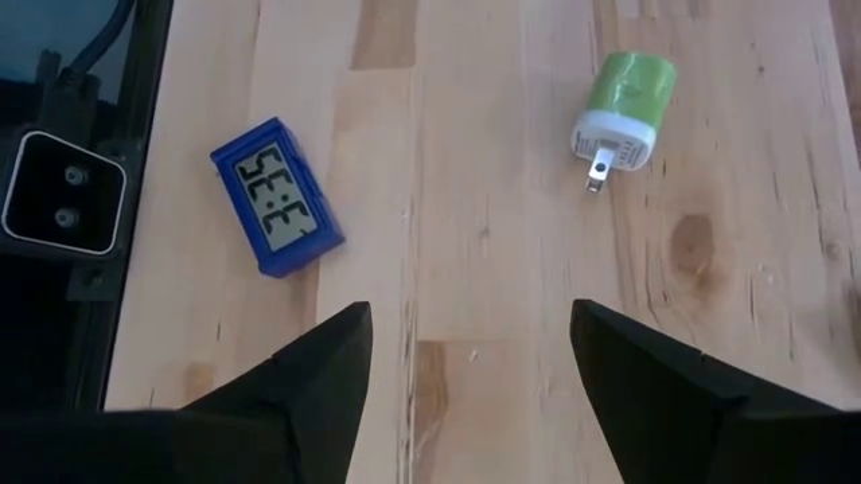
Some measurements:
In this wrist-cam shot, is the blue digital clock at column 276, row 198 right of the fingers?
Nope
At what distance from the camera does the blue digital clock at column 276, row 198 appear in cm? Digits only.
18.8
